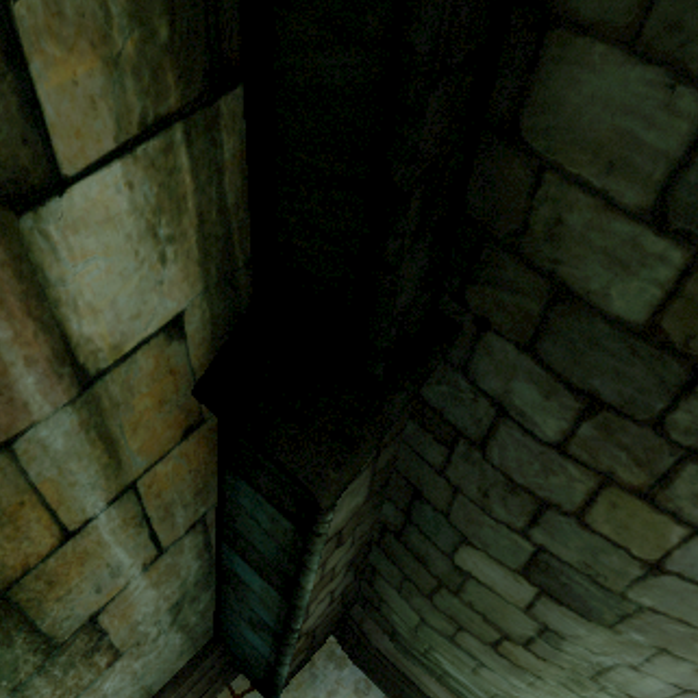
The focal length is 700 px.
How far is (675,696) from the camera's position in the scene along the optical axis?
3990 mm

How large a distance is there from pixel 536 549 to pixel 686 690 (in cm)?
129

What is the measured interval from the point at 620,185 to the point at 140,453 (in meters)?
2.23

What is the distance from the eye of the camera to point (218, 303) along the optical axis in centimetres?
294

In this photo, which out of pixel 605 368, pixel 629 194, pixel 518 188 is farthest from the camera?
pixel 605 368

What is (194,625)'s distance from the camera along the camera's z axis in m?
5.26

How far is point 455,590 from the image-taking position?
438cm

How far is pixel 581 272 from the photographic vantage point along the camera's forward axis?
2.29 meters

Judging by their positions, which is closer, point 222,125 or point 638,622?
point 222,125

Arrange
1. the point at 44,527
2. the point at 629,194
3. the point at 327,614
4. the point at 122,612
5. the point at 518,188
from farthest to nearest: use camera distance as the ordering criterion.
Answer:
the point at 327,614 → the point at 122,612 → the point at 44,527 → the point at 518,188 → the point at 629,194

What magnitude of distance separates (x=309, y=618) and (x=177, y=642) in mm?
1164

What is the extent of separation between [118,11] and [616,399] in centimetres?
197

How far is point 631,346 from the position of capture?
2325 millimetres

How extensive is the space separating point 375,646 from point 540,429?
153 inches

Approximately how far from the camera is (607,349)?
2.39m

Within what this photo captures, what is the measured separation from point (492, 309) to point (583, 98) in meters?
0.90

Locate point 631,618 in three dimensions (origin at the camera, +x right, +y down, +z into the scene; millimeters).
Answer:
(1350, 1319, 3445)

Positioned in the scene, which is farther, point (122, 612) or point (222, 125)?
point (122, 612)

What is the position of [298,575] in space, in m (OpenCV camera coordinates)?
(-0.29, 1.27, 3.81)

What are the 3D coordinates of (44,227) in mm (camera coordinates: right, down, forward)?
(-895, -351, 1978)

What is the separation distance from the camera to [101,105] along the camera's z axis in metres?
1.91

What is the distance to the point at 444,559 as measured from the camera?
4241mm

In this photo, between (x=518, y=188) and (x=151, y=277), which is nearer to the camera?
(x=518, y=188)
